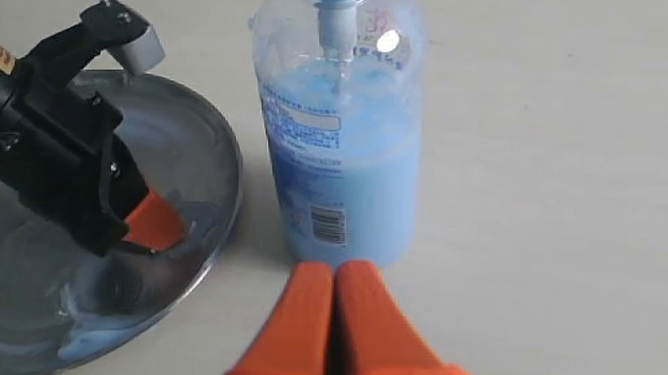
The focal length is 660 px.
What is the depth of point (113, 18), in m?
0.36
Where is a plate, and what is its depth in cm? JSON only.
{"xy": [201, 147], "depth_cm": 49.1}
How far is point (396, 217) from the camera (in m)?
0.38
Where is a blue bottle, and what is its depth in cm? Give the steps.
Pixel: (340, 142)
Edge pixels: (252, 58), (424, 30)
Size in the image = sqrt((424 - 252)^2 + (58 - 30)^2) = 174 px
Physical size ≈ 8.4 cm
Depth = focal length * physical size / size in the image = 660 * 8.4 / 174 = 31.9 cm
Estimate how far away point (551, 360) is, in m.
0.37
